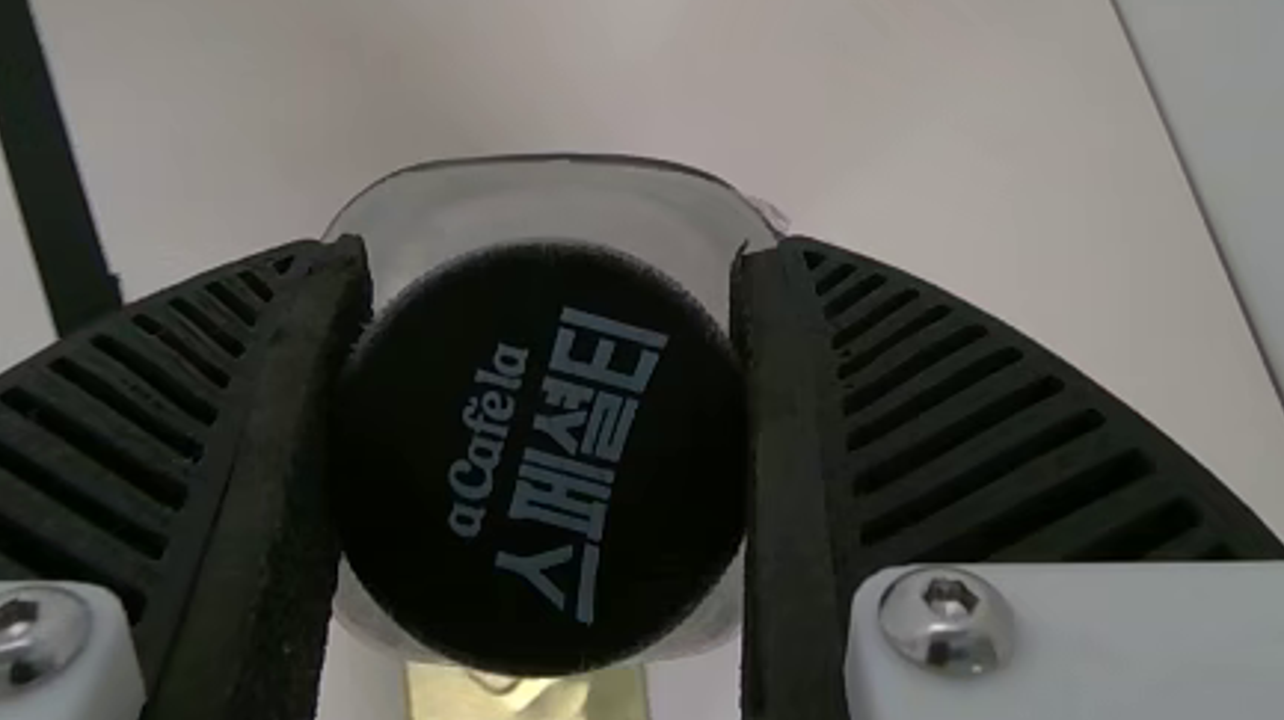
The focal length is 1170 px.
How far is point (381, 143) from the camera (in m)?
0.330
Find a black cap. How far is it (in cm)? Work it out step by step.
Location: (538, 434)
Endpoints: (539, 244), (539, 674)
Size in the image = 674 − 244 = 430 px
Real size ≈ 3.6 cm
Depth = focal length × real size / size in the image = 1170 × 3.6 / 430 = 9.8 cm
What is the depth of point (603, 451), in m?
0.097
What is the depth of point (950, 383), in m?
0.092
